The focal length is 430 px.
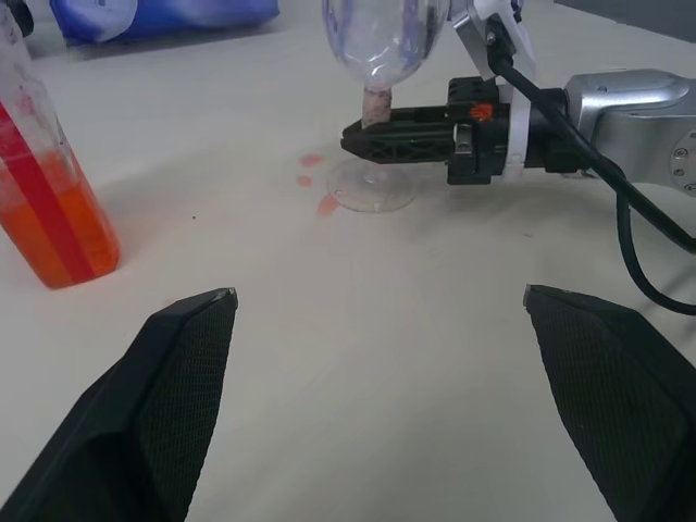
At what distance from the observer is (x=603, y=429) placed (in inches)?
2.93

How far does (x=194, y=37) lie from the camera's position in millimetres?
541

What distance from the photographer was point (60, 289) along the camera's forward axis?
10.00 inches

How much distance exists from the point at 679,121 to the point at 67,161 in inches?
12.17

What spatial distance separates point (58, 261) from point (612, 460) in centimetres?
25.9

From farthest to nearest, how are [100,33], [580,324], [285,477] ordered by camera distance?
[100,33], [285,477], [580,324]

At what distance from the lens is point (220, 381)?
90 mm

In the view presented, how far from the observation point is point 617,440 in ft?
0.233

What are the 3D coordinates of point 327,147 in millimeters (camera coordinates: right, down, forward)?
(-20, -100, 370)

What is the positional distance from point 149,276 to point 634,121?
0.949ft

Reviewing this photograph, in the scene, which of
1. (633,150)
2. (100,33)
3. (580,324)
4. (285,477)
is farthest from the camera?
(100,33)

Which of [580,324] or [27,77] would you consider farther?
[27,77]

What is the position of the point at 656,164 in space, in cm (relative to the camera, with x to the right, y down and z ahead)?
(16.9, -5.6, 23.9)

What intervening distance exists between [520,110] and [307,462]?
0.215 metres

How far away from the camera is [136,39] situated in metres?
0.509

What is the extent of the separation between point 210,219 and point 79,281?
0.089 m

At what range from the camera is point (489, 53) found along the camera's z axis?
21.8 centimetres

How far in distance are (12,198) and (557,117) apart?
26.5 cm

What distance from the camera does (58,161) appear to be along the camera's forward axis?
7.95 inches

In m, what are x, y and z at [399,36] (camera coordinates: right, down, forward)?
(0.025, -0.121, 0.227)

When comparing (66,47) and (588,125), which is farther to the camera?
(66,47)

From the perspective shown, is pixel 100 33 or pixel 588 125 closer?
pixel 588 125

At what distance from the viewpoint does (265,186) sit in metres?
0.329
